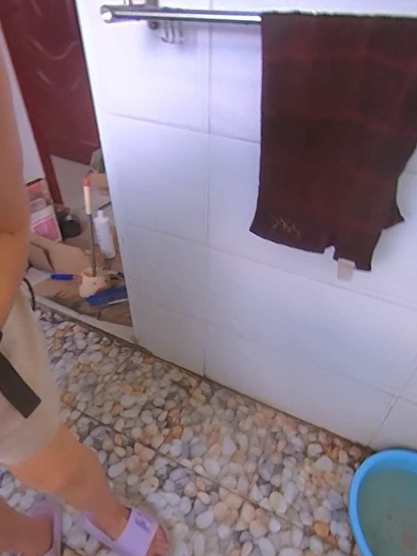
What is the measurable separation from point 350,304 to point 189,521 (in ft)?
2.543

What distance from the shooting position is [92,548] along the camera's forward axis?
0.957m

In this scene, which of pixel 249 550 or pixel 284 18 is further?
pixel 249 550

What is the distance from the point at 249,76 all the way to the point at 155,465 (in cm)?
111.8

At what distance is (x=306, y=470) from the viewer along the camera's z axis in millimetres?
1100

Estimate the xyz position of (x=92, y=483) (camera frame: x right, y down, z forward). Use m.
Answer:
(-0.234, 0.417, 0.710)

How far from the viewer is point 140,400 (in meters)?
1.313

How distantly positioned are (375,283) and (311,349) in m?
0.330

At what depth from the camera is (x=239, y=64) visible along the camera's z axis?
62.5cm

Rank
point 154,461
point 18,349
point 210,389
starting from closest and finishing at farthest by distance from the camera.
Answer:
1. point 18,349
2. point 154,461
3. point 210,389

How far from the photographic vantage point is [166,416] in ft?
4.099

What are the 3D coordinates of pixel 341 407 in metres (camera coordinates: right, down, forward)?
(0.428, 0.417, 1.088)

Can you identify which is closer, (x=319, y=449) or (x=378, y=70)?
(x=378, y=70)

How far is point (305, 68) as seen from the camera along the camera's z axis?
492 millimetres

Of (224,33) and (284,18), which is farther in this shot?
(224,33)

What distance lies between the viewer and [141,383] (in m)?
1.367

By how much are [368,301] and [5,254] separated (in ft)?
2.538

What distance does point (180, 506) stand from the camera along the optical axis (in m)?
1.034

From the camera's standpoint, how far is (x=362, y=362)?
97.5 cm

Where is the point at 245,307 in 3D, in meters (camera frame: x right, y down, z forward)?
(0.117, 0.094, 1.075)

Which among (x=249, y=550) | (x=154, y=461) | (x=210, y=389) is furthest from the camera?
(x=210, y=389)

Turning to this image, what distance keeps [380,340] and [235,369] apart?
1.715ft

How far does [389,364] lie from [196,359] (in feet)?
2.214
